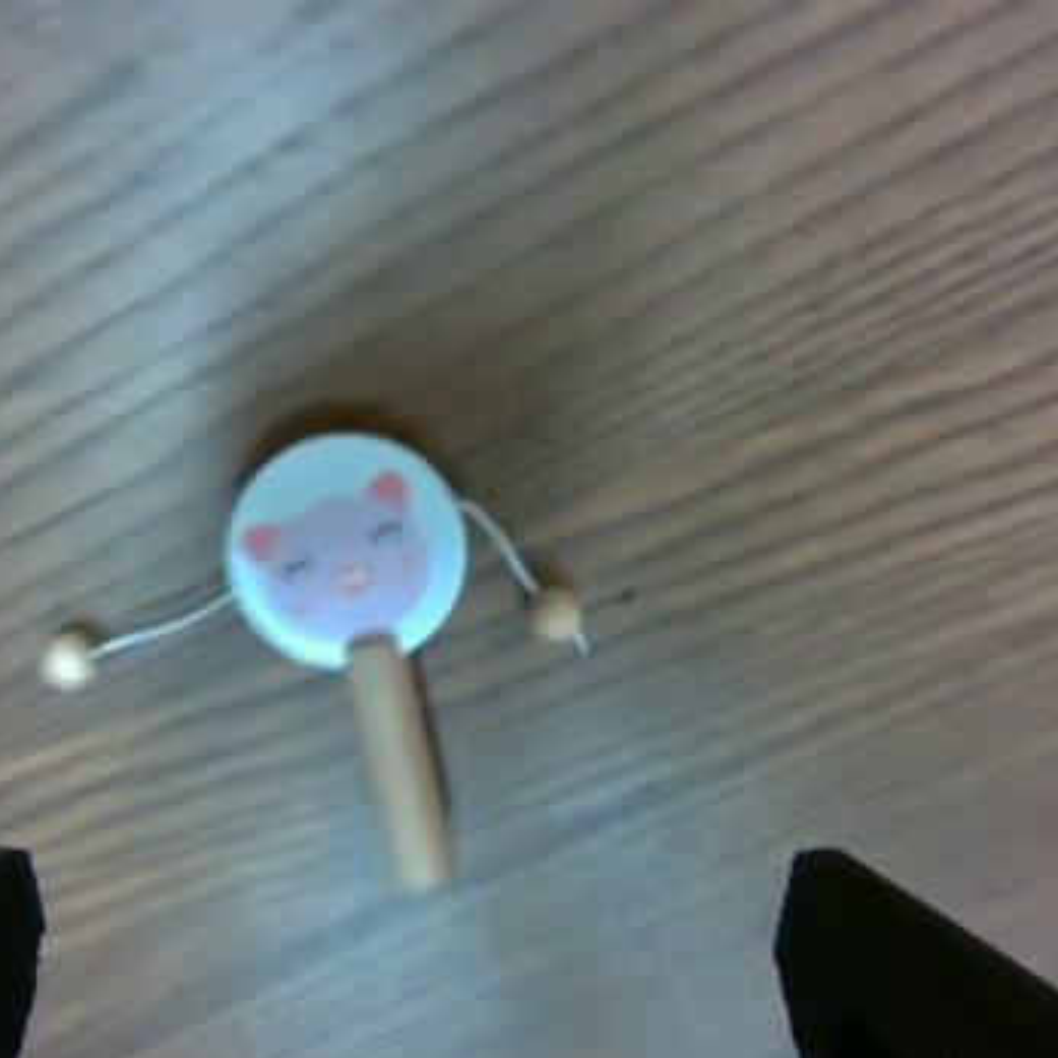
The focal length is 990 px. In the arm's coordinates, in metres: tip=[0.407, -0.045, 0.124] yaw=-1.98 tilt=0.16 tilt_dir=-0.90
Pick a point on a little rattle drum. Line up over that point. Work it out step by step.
Little rattle drum: at (343, 565)
Spot straight below the gripper: (354, 551)
Error right in the picture: about -0.003 m
Error up in the picture: about -0.003 m
Picture right, in the arm's axes = (cos(yaw), sin(yaw)) = (cos(-1.98), sin(-1.98)) = (-0.398, -0.917)
Picture up, in the arm's axes = (-sin(yaw), cos(yaw)) = (0.917, -0.398)
Move = error right * picture right + error up * picture up = -0.003 * (-0.398, -0.917) + (-0.003) * (0.917, -0.398) = (-0.002, 0.004) m
Target = tip + move = (0.407, -0.045) + (-0.002, 0.004) = (0.405, -0.041) m
Distance to move = sqrt((-0.002)^2 + 0.004^2) = 0.004 m
Lined up to begin with (within 0.02 m)? 0.004 < 0.02, so yes
